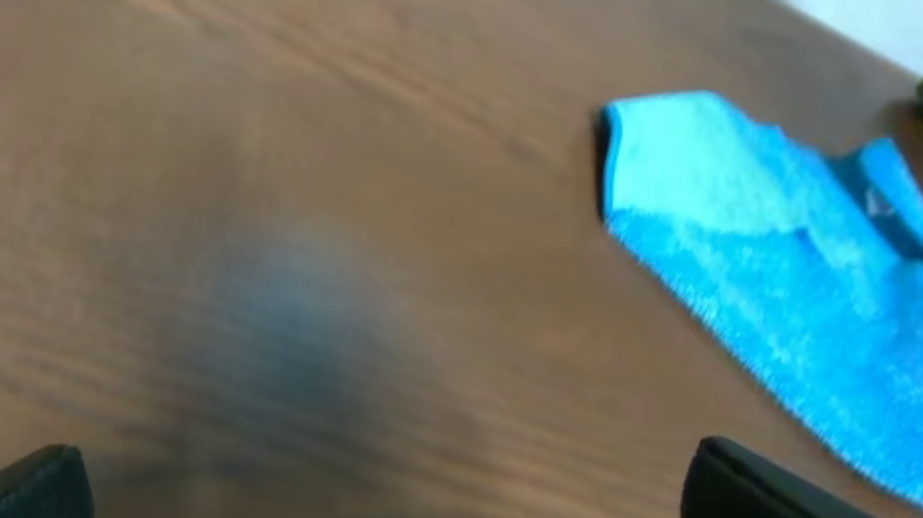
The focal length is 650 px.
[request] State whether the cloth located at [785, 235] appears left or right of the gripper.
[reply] Right.
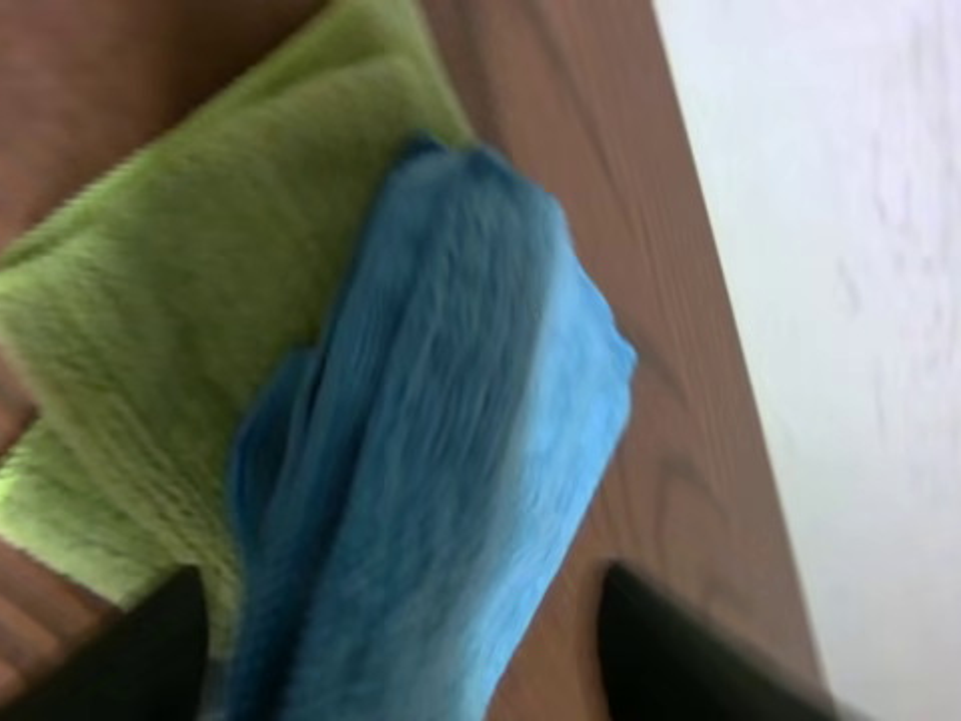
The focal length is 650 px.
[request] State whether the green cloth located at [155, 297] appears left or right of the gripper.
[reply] Left.
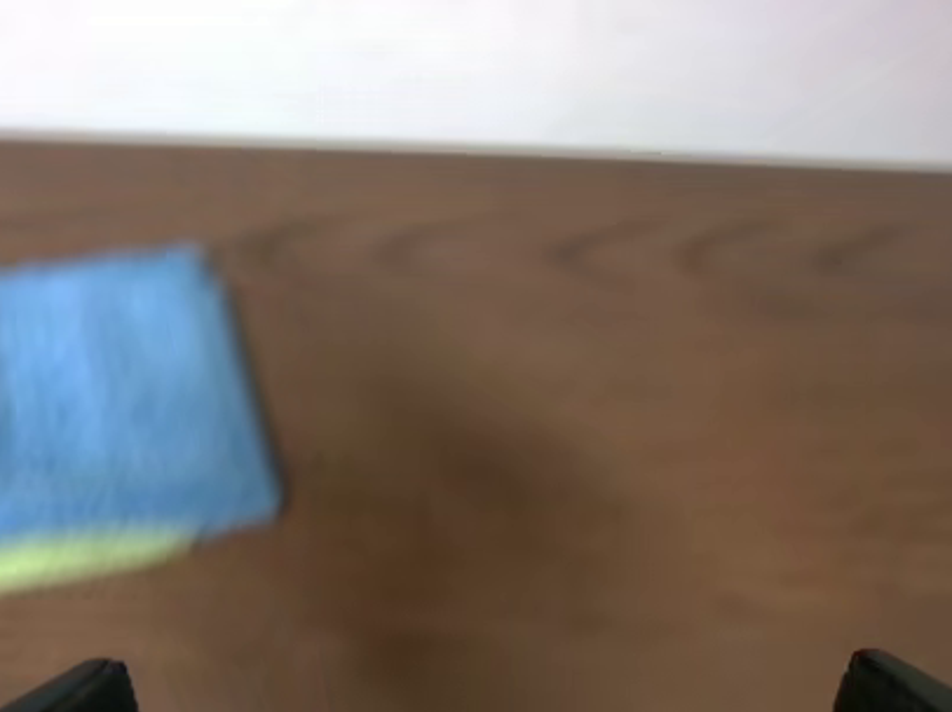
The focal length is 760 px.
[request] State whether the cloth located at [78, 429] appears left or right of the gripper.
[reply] Left.
